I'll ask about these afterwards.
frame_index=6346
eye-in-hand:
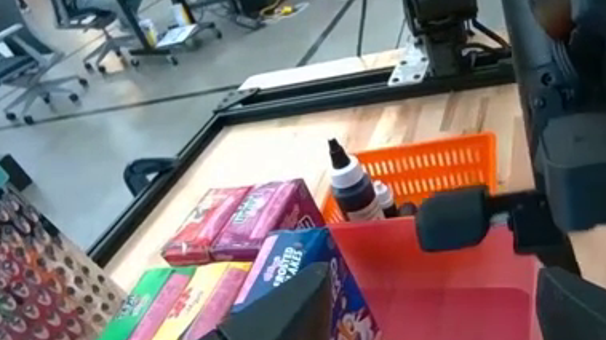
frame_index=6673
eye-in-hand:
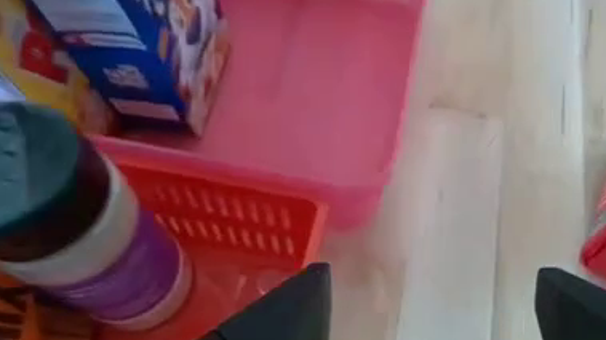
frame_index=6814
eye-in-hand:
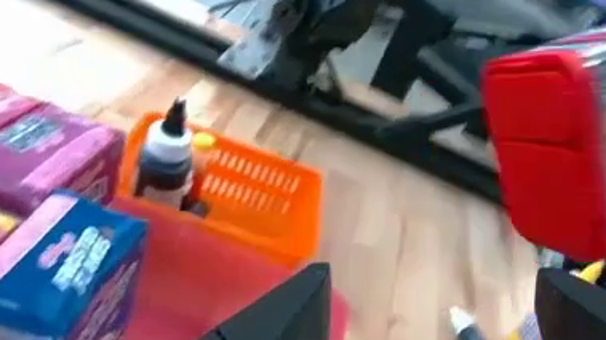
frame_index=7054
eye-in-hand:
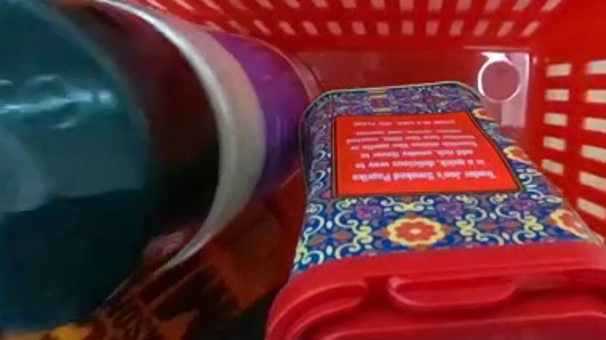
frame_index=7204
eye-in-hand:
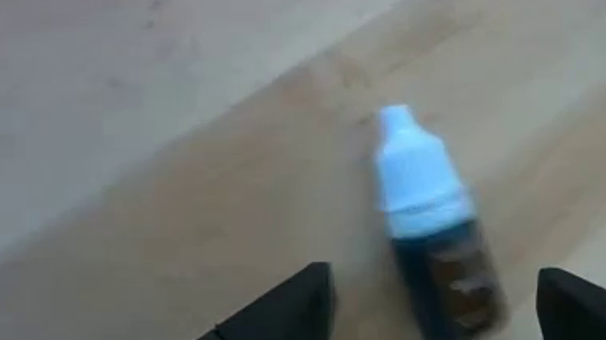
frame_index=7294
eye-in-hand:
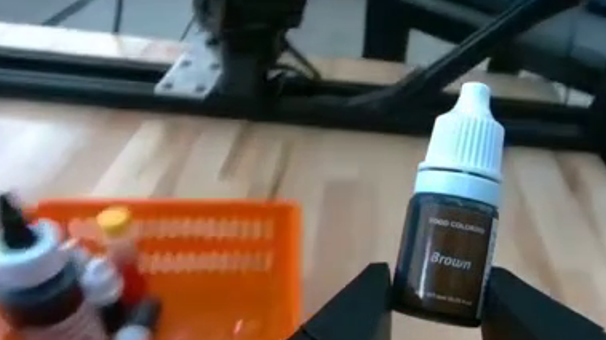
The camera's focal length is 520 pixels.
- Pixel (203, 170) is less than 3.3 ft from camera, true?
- yes
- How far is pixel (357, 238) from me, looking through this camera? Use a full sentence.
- The depth of pixel (357, 238) is 1.3 ft.
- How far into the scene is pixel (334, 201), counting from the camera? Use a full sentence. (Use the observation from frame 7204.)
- From the look of it, pixel (334, 201) is 0.4 ft from the camera.
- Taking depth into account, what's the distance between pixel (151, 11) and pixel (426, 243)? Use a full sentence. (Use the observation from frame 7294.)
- The distance of pixel (151, 11) from pixel (426, 243) is about 10.6 ft.
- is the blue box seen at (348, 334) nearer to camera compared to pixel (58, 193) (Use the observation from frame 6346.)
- yes
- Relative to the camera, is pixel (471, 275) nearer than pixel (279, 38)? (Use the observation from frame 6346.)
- yes
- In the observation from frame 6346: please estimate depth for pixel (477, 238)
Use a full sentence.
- Pixel (477, 238) sits 0.8 ft from the camera.
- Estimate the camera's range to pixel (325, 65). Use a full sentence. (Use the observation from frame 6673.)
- Looking through the camera, pixel (325, 65) is about 1.0 ft away.
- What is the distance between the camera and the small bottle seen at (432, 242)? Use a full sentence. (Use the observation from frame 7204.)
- Looking through the camera, the small bottle seen at (432, 242) is about 0.3 ft away.
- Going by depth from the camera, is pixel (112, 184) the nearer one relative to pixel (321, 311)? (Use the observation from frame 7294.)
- no
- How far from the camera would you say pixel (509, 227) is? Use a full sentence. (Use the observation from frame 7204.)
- The distance from the camera to pixel (509, 227) is 0.4 ft.
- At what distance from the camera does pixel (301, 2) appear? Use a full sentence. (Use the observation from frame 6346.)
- Relative to the camera, pixel (301, 2) sits at a depth of 14.9 ft.
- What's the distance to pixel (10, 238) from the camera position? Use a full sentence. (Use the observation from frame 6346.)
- Pixel (10, 238) is at a depth of 1.4 ft.
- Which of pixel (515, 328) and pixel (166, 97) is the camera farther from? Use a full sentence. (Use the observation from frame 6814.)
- As for pixel (515, 328) and pixel (166, 97), the farther away is pixel (166, 97).
